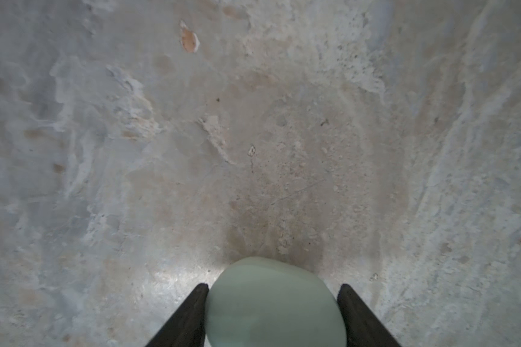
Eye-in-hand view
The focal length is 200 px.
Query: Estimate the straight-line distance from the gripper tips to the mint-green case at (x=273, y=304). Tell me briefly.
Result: The Euclidean distance from the gripper fingertips to the mint-green case at (x=273, y=304) is 1.9 centimeters.
